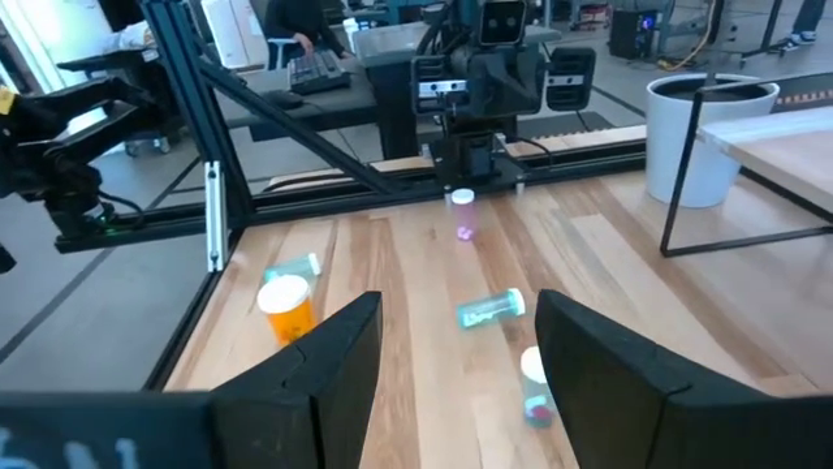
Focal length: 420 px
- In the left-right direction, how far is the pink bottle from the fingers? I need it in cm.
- The sideways correction needed to align the end effector with the pink bottle is 4.0 cm right.
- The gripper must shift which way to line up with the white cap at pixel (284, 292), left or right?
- Compared with the jaws, the white cap at pixel (284, 292) is off to the left.
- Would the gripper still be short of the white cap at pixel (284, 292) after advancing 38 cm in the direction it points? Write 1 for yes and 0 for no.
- 0
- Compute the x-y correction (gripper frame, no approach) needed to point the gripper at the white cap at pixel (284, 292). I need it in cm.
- The alignment correction needed for the white cap at pixel (284, 292) in the gripper's frame is 13.7 cm left and 12.6 cm down.
